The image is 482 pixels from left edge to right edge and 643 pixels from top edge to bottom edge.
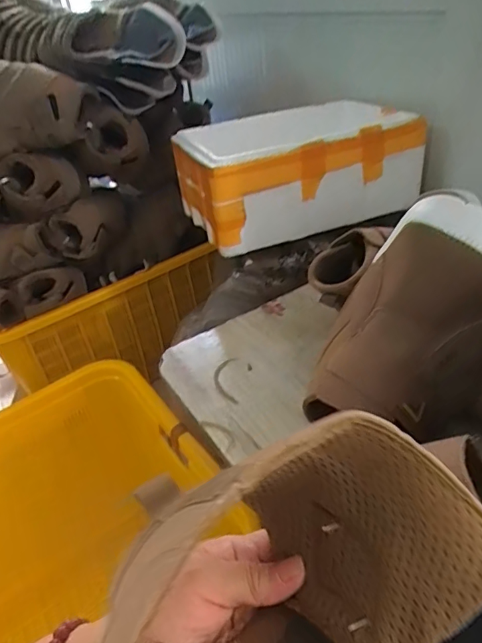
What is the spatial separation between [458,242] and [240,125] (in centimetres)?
67.5

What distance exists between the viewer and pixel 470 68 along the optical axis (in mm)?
848

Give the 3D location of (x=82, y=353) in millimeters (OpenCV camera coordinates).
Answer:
(-426, 85, 1279)

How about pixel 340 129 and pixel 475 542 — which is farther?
pixel 340 129

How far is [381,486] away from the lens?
22.4cm

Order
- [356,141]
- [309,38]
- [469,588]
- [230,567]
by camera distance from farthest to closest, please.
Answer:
[309,38] > [356,141] > [230,567] > [469,588]

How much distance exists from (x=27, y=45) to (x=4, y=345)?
2.233ft

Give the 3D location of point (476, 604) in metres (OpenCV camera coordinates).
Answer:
(0.096, 0.115, 0.194)

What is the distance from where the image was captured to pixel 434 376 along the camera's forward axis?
489 millimetres

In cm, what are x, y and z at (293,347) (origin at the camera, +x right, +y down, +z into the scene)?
(7.5, 3.8, 68.6)

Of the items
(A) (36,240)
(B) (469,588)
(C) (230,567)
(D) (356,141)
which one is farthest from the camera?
(A) (36,240)

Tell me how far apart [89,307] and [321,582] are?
103.1 centimetres

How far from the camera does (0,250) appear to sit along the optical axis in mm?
1094

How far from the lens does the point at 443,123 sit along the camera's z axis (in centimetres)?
93.2

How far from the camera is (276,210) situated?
32.21 inches

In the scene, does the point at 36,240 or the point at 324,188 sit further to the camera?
the point at 36,240

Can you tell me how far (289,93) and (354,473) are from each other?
1376 millimetres

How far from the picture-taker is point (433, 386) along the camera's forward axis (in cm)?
49.5

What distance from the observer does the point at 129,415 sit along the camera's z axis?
0.971 metres

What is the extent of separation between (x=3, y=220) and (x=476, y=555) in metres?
1.143

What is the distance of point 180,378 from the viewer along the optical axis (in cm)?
64.8

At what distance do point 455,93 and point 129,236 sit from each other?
76.8 cm

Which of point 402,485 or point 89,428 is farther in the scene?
point 89,428
